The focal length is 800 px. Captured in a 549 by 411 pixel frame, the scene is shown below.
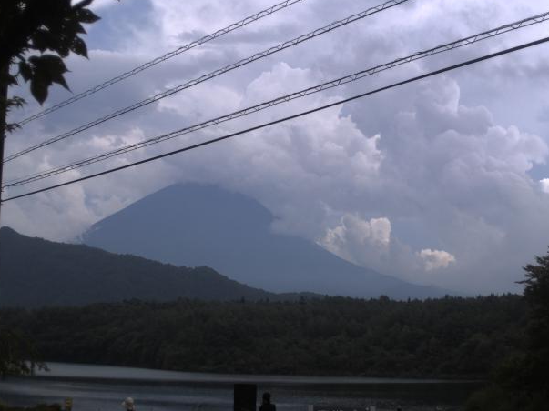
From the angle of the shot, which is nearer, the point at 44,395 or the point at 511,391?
the point at 511,391

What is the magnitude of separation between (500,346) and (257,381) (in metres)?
24.3

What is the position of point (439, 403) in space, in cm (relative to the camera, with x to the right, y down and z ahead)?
(1038, 1248, 5054)

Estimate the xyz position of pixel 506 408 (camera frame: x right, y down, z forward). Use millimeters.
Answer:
(9552, 8372, 32996)

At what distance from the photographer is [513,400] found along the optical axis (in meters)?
33.8

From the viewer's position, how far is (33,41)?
485cm

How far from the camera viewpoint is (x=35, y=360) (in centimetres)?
2314

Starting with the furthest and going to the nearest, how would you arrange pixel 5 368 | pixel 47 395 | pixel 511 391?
pixel 47 395
pixel 511 391
pixel 5 368

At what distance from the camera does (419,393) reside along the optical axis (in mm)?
60596

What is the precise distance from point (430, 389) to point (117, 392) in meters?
26.1

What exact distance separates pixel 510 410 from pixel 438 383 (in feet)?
142

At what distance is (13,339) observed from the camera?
75.2 ft

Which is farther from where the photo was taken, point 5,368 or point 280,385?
point 280,385

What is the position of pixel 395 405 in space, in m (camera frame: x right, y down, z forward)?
(6.68, 11.08, 44.28)

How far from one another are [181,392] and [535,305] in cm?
3068

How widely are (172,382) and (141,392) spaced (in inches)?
544

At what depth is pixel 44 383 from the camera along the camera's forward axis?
6571 cm

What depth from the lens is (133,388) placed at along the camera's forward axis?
199 feet

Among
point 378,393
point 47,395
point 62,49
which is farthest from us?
point 378,393

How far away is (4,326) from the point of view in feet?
80.2

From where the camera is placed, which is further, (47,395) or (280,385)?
(280,385)

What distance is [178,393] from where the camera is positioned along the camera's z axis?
186ft

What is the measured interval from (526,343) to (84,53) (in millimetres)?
34079
